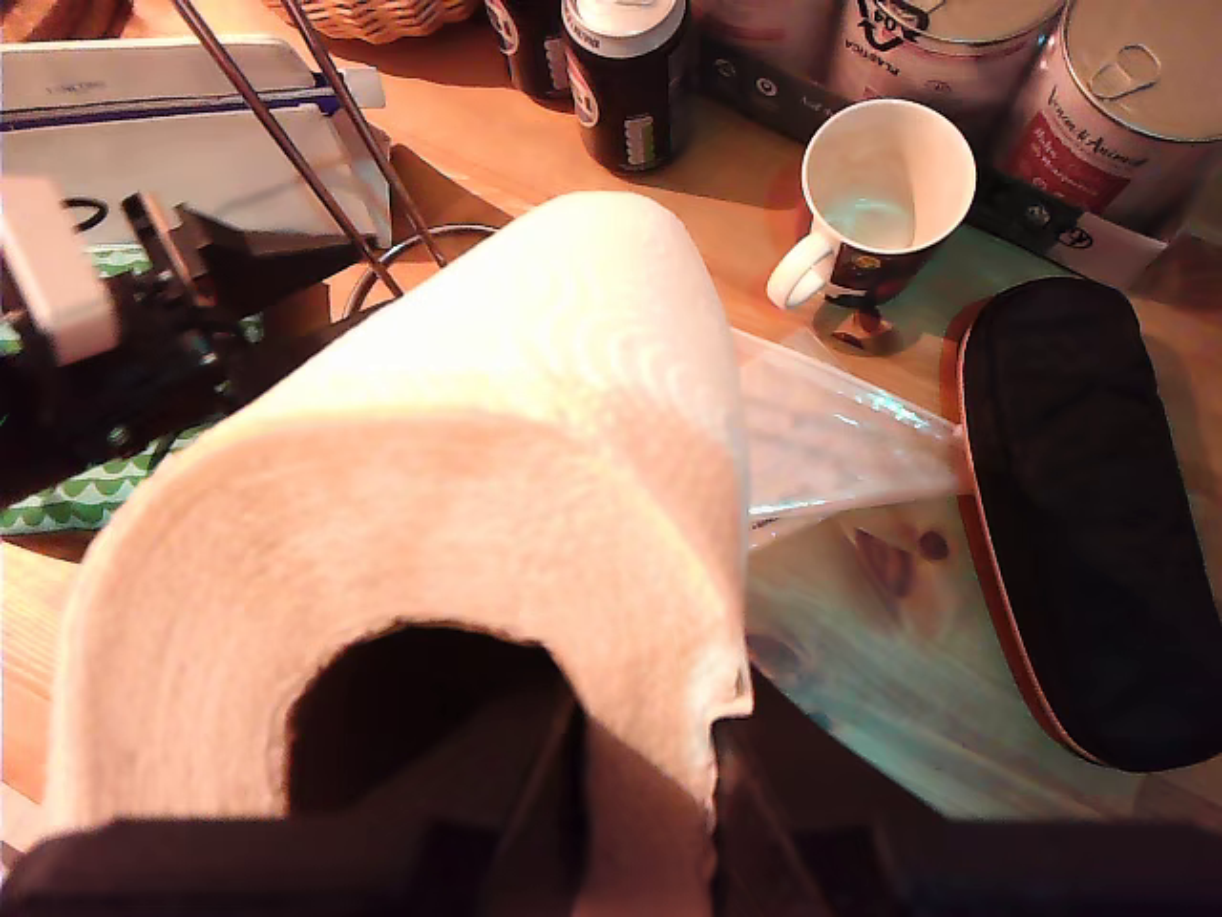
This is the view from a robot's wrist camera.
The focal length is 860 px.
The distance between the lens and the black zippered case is three hundred ninety-five millimetres.
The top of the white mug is seventy-nine millimetres above the table.
